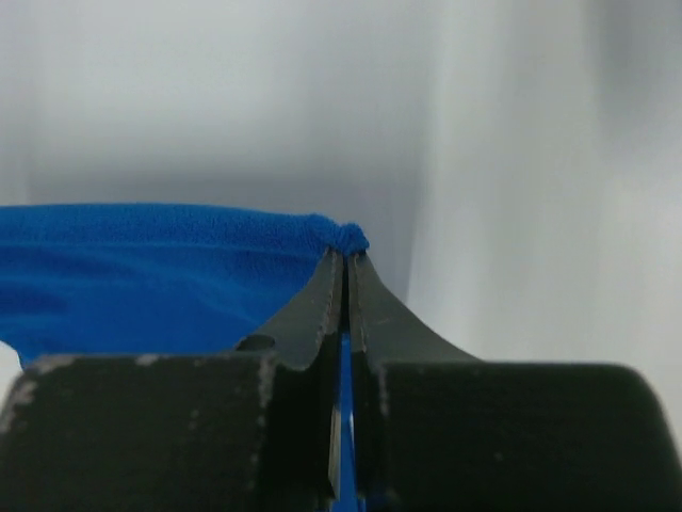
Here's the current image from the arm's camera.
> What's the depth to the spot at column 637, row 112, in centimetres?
23.2 cm.
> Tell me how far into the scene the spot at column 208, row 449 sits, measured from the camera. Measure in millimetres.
40 mm.
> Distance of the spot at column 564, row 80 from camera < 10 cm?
No.
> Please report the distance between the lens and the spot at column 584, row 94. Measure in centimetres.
23.9 cm.
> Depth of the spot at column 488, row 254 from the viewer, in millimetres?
248 mm.
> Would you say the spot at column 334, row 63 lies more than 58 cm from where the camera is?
No.
